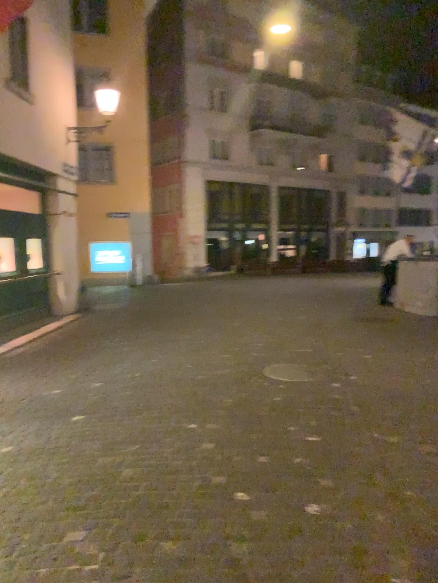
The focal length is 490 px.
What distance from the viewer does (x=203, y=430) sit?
393cm

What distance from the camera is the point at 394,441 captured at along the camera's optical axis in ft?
12.2

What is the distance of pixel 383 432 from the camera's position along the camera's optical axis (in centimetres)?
390

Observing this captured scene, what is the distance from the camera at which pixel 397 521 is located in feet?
8.85

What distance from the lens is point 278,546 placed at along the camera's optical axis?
2465mm

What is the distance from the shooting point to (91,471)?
330 centimetres

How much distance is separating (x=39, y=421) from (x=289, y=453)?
2.26 meters

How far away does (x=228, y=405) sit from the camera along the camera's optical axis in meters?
4.49

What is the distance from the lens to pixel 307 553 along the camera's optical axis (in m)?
2.42

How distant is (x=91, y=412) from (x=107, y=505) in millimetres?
1665

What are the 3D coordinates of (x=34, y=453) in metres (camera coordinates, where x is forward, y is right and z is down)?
(3.66, -1.39, 1.27)

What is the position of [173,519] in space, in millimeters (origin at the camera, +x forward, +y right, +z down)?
(2688, -248, 1300)

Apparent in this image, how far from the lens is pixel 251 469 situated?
10.7ft

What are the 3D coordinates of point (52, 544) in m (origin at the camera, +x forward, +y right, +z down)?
(2.50, -0.85, 1.34)
